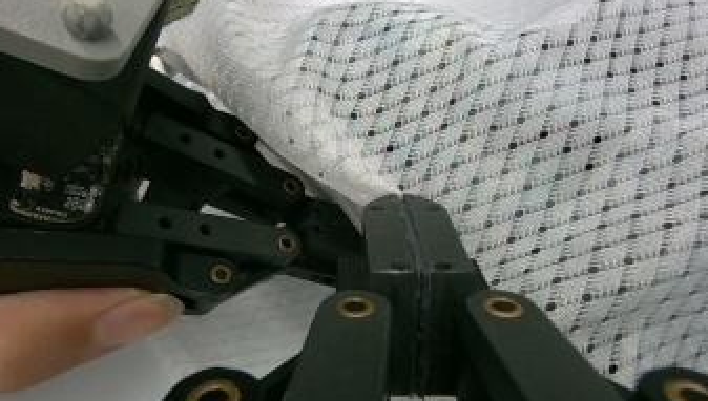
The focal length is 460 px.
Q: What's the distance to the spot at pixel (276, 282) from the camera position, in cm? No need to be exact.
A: 19 centimeters
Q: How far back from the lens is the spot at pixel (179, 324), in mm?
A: 184 millimeters
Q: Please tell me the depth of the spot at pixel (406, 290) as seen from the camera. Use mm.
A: 94 millimeters
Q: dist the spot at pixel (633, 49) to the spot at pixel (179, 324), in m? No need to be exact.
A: 0.19 meters
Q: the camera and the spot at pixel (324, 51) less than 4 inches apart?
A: no
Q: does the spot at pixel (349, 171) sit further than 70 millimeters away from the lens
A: yes
